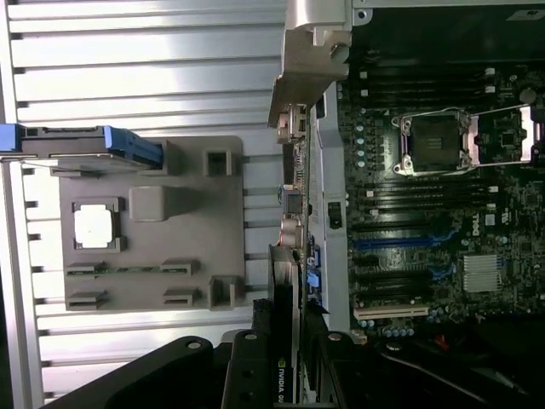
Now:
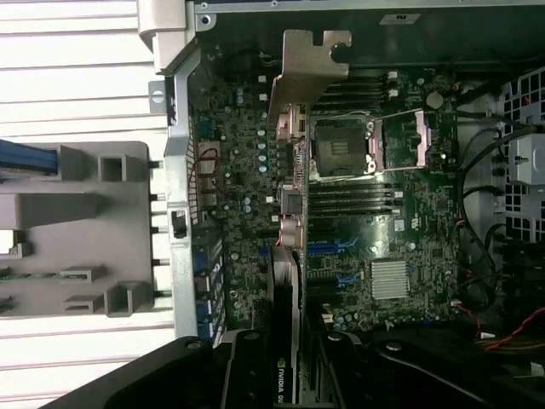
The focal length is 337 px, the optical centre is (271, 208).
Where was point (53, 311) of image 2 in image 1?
[147, 305]
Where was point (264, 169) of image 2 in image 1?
[362, 164]
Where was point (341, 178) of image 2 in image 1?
[434, 173]
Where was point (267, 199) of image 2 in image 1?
[368, 194]
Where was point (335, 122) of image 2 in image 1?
[430, 118]
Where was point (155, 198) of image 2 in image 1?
[246, 192]
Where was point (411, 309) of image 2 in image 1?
[501, 302]
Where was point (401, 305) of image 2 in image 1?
[491, 298]
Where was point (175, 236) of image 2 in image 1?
[331, 227]
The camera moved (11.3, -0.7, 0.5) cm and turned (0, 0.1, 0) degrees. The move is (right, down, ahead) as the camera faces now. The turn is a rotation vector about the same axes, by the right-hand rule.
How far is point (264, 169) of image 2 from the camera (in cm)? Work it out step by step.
Match in image 1: (362, 164)
Lens distortion: small
Corrected for the turn = (362, 164) rotated by (0, -0.1, 0) degrees = (361, 164)
Shift in x = 361 − 264 = 97 px
Pixels from centre = 361 − 271 = 90 px
Depth = (focal length × move right − pixels from centre × move ahead) ÷ shift = (337 × 11.3 − 90 × 0.5) ÷ 97 = (3808.1 − 45) ÷ 97 = 3763.1 ÷ 97 = 38.8 cm
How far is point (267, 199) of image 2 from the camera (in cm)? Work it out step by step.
Match in image 1: (368, 194)
Lens distortion: small
Corrected for the turn = (368, 194) rotated by (0, -0.1, 0) degrees = (367, 194)
Shift in x = 367 − 267 = 100 px
Pixels from centre = 367 − 271 = 96 px
Depth = (focal length × move right − pixels from centre × move ahead) ÷ shift = (337 × 11.3 − 96 × 0.5) ÷ 100 = (3808.1 − 48) ÷ 100 = 3760.1 ÷ 100 = 37.6 cm
